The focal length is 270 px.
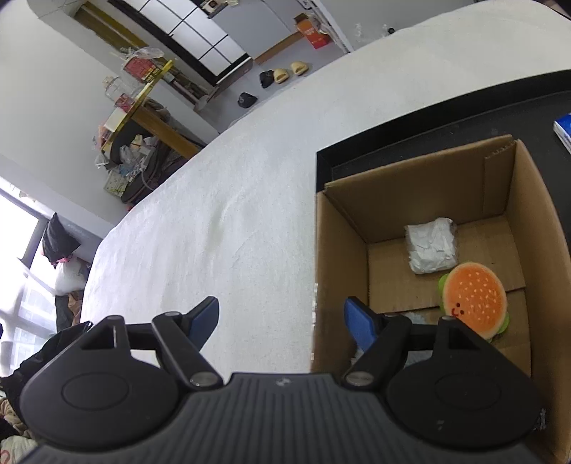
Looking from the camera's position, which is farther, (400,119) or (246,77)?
(246,77)

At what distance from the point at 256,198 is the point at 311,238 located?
148 millimetres

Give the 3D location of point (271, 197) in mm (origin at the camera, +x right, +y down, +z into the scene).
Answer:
(-17, -61, 392)

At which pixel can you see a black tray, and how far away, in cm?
(392, 139), 27.1 cm

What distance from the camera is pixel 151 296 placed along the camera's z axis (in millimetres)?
501

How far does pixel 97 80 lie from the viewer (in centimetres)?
105.9

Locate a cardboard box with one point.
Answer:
(527,228)

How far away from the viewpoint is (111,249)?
87.1 centimetres

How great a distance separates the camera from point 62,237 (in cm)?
144.1

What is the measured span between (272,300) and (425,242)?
18.4 centimetres

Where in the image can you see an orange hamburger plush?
(473,298)

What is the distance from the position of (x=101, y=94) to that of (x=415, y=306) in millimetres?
1767

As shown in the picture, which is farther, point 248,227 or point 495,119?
point 248,227

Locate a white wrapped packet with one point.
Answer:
[432, 245]

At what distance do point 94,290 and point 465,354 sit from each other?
1.144 meters

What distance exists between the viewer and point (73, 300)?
1.670 metres

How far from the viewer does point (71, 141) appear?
1111 millimetres

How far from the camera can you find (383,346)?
0.074m

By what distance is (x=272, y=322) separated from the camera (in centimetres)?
28.7

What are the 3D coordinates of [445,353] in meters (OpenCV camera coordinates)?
(0.048, 0.034, 0.062)

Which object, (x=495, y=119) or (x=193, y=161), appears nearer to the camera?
(x=495, y=119)

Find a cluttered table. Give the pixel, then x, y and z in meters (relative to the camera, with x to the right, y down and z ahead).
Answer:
(142, 118), at (-0.579, -0.497, 0.909)
